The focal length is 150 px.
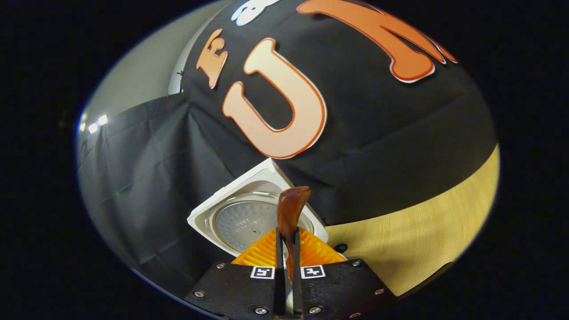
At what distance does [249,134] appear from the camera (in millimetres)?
401

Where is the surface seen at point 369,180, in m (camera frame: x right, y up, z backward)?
(0.197, -0.046, -0.295)

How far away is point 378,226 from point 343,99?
40.5 centimetres

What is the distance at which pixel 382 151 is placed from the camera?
24.5 cm

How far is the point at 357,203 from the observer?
0.35 metres

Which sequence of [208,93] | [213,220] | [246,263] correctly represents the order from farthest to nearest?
[208,93], [213,220], [246,263]

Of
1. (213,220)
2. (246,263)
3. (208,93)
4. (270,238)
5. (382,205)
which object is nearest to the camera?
(246,263)

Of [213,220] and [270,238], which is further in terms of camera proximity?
[213,220]

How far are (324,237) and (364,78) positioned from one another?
0.33 metres

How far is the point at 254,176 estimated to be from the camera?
18.2cm

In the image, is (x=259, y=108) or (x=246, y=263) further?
(x=259, y=108)

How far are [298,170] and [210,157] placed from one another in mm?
388

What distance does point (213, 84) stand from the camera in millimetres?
380

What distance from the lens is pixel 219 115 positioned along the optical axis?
0.45m

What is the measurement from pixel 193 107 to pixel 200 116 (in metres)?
0.08

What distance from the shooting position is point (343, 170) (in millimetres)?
314

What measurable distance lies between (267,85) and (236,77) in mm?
119

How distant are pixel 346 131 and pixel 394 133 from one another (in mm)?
102

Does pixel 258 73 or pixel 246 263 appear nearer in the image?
pixel 246 263

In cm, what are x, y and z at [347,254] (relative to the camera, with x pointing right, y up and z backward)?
(19.2, -32.0, -32.5)

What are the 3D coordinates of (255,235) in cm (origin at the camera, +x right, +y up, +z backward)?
(-5.5, -15.1, -23.0)

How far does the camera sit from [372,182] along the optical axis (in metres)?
0.29

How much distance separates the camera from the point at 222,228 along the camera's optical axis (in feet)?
0.76
